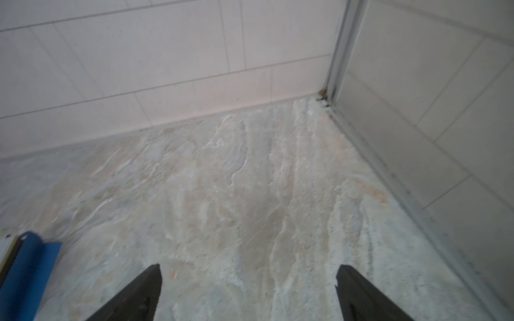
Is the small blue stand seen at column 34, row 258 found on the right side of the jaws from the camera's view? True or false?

False.

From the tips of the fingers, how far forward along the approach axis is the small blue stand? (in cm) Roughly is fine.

12 cm.

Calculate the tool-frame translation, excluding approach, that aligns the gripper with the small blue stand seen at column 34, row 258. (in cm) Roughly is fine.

Left 30 cm, down 12 cm.

